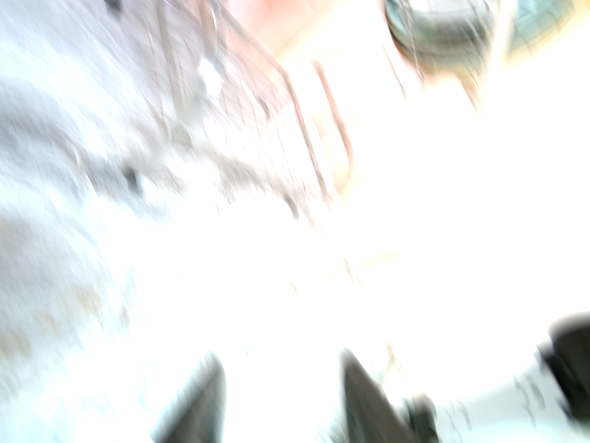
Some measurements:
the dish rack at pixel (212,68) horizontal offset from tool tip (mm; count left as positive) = 52
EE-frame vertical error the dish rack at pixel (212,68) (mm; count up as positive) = 102
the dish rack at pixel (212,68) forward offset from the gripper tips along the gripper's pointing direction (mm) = 148
